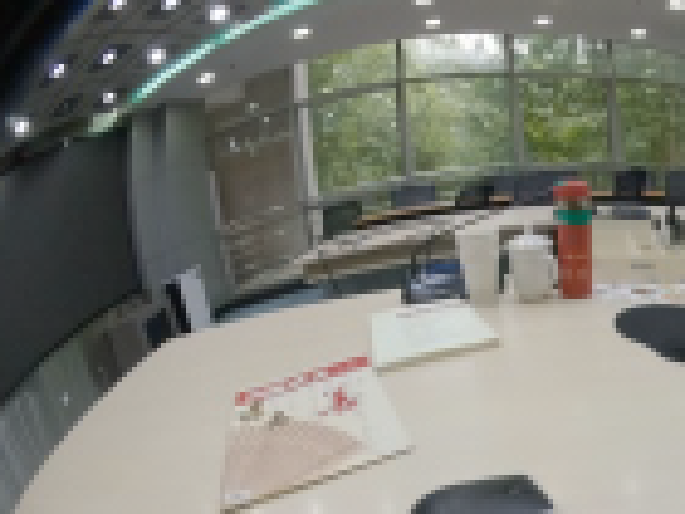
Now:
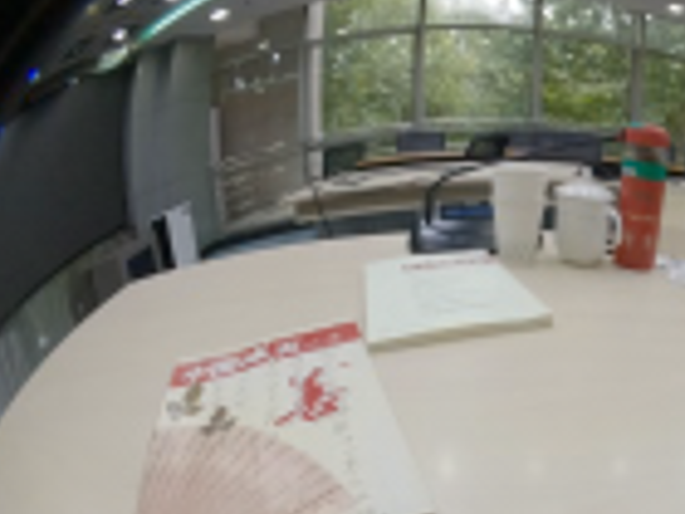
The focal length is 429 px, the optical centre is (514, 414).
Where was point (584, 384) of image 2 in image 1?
[515, 377]
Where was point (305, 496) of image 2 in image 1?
[340, 448]
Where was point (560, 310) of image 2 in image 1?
[509, 334]
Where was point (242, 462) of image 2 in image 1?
[298, 438]
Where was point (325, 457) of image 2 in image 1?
[351, 429]
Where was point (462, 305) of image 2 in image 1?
[439, 338]
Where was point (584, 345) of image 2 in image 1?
[521, 354]
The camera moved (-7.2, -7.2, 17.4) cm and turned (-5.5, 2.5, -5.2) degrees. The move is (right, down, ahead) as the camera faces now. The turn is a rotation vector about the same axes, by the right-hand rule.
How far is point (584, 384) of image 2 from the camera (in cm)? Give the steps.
Same point in image 1: (515, 377)
Lens distortion: small
Without the rotation = (515, 377) rotated by (5.5, -2.5, 5.2) degrees = (501, 334)
Shift in x = 501 - 584 = -83 px
Pixels from centre = 501 - 514 = -13 px
Depth = (focal length * move right - pixels from centre * move ahead) / shift = (429 * (-7.2) - (-13) * 17.4) / (-83) = (-3088.8 - (-226.2)) / (-83) = -2862.6 / (-83) = 34.5 cm
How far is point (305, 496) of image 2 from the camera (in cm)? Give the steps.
Same point in image 1: (340, 448)
Lens distortion: too large to triangulate
Depth ≈ 23.7 cm
